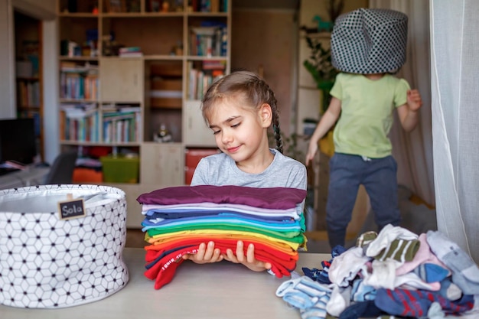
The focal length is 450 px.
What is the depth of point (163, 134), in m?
4.60
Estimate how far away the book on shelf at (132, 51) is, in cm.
448.4
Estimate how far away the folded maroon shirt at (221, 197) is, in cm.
94.7
